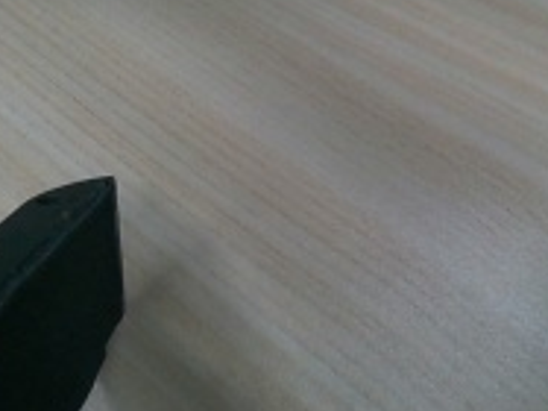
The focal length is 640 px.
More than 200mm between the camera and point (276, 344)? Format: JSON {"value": false}
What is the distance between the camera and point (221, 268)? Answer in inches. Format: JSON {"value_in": 4.3}
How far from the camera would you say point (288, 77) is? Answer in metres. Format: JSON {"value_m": 0.123}
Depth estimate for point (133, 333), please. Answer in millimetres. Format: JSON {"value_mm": 105}
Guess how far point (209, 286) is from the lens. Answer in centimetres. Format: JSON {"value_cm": 10.7}
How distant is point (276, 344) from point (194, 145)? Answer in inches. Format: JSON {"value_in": 1.6}
